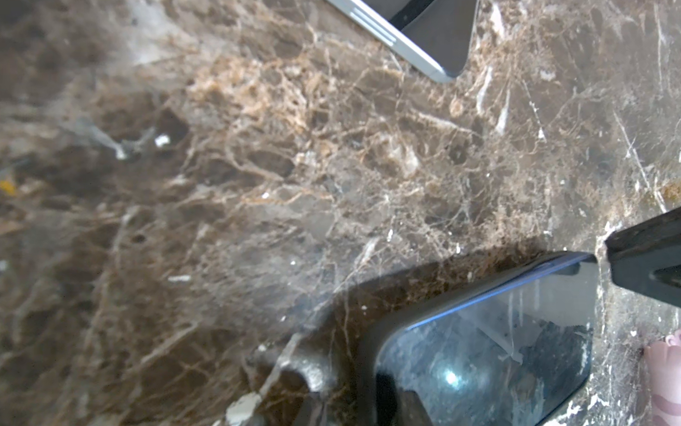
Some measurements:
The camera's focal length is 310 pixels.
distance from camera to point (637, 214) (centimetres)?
approximately 22.3 centimetres

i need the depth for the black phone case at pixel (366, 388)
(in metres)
approximately 0.092 metres

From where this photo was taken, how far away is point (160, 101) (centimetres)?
approximately 8.2 centimetres

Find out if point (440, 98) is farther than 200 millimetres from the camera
nope

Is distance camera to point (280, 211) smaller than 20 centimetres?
yep

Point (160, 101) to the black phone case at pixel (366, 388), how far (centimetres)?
approximately 9.3 centimetres

